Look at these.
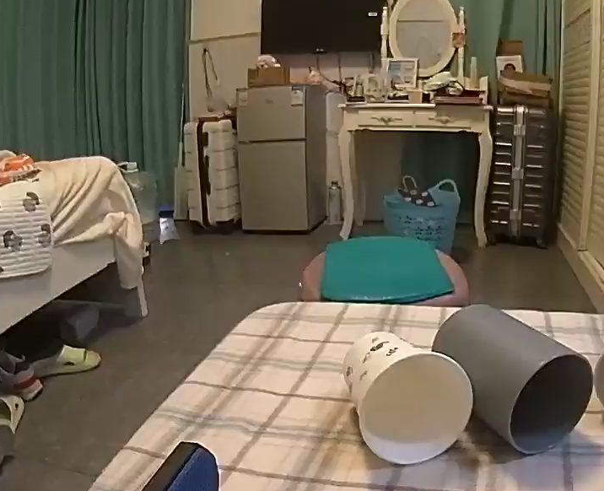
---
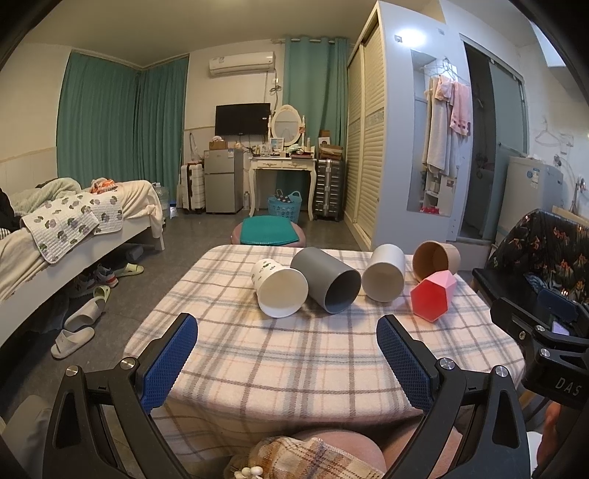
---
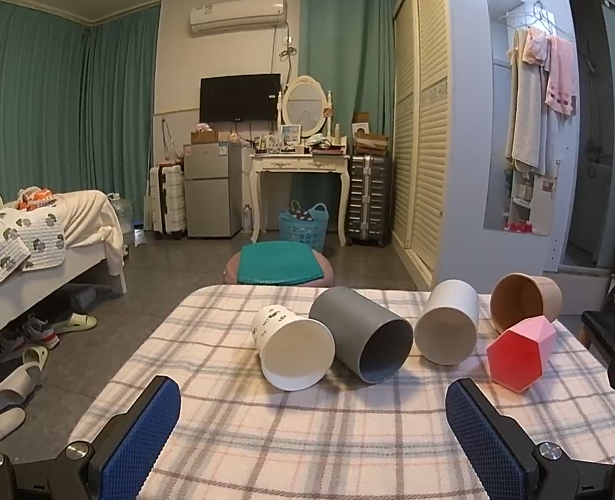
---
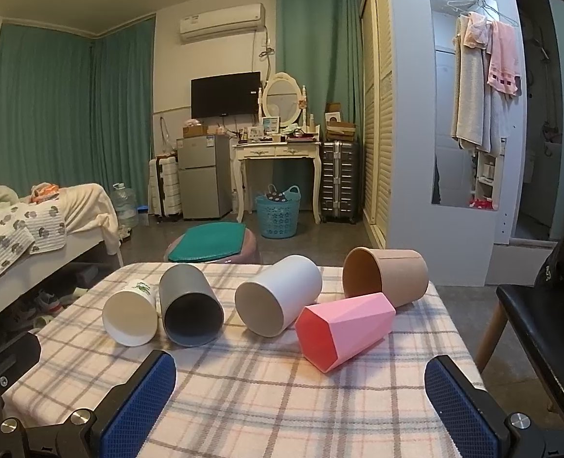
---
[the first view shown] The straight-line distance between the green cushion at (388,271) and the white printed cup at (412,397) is 0.49 metres.
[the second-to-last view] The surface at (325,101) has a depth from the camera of 2.67 metres.
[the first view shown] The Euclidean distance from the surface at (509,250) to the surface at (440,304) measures 1.94 metres.
